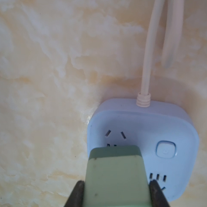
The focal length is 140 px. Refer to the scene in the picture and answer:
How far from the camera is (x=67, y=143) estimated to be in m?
0.185

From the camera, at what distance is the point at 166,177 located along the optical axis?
12.4cm

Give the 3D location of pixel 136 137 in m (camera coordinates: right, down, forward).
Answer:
(0.029, 0.027, 0.119)

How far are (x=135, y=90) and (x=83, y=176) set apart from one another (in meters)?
0.138

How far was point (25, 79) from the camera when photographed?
0.539 feet

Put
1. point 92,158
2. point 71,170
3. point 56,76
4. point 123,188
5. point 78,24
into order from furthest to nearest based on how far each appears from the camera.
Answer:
point 71,170
point 56,76
point 78,24
point 92,158
point 123,188

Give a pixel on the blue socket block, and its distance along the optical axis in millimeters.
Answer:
(174, 132), 110 millimeters

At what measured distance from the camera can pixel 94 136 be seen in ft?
0.422

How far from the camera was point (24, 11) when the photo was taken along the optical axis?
0.136 meters

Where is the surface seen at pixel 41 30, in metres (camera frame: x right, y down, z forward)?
(-0.055, -0.062, 0.139)

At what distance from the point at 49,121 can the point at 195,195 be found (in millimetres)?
200

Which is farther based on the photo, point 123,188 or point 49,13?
point 49,13

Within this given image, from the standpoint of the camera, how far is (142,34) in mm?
118

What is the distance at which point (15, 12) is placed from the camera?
0.139 meters

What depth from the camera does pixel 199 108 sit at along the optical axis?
0.127 m

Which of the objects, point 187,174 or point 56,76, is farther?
point 56,76

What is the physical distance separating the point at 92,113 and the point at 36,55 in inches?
3.04

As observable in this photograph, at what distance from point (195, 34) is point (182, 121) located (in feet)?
0.209
